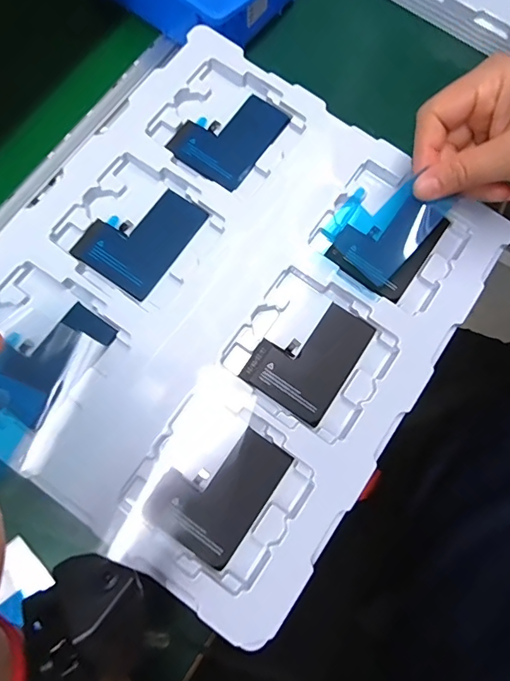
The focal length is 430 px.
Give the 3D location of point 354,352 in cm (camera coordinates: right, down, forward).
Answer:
(6.5, 0.7, 28.7)

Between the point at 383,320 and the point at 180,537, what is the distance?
0.182m

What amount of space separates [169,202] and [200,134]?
0.184ft

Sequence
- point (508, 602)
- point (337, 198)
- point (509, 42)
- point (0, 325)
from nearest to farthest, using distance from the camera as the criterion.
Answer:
point (508, 602), point (0, 325), point (337, 198), point (509, 42)

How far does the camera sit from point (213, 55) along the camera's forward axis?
0.308m

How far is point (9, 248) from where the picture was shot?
275 mm

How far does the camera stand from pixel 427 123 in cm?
25.3

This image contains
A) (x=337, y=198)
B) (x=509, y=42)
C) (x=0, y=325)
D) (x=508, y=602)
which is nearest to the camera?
(x=508, y=602)

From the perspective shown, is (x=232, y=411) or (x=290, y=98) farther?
(x=290, y=98)

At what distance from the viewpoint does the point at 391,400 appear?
0.901 feet

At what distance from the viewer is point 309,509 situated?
0.853 ft

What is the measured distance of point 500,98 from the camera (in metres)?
0.233

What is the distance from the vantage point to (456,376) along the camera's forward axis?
0.464 m

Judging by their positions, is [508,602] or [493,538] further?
[493,538]

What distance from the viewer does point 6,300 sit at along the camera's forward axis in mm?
273

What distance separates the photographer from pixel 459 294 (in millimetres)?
289

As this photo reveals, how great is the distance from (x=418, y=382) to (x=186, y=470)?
155mm

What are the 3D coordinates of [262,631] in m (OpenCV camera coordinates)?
(0.004, 0.159, 0.249)

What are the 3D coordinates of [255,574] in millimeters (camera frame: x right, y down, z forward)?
(0, 132, 256)

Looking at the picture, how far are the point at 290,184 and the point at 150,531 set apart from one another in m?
0.239

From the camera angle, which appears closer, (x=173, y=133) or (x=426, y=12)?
(x=173, y=133)

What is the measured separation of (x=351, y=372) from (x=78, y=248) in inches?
7.78
